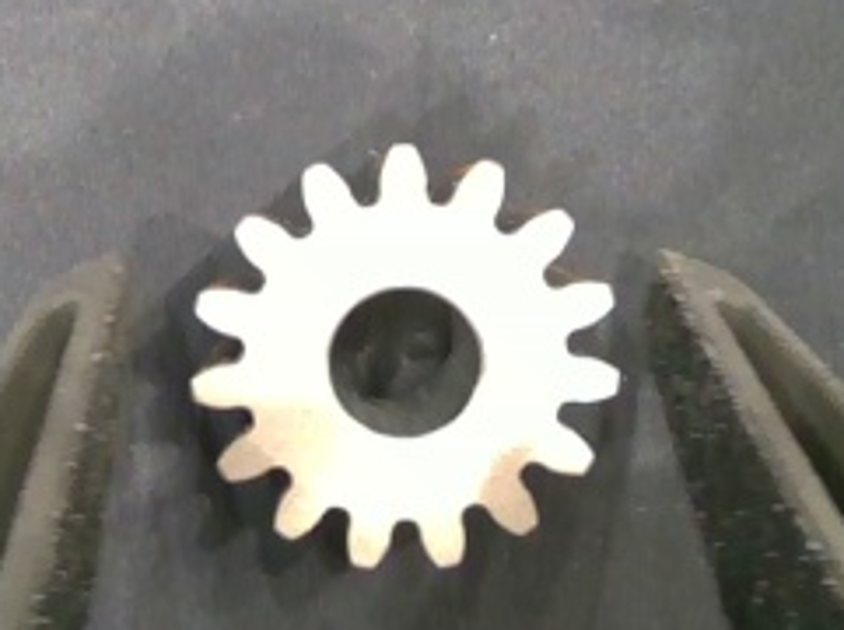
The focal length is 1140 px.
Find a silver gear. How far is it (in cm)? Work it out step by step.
Position in the image: (393, 246)
Opposite edges: (406, 148), (406, 519)
Span in pixels = 519 - 148 = 371 px
Real span: about 3.7 cm
Distance = focal length * real span / span in pixels = 1140 * 3.7 / 371 = 11.4 cm
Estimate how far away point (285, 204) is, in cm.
13.3
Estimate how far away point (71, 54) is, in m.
0.131
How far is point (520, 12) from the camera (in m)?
0.129
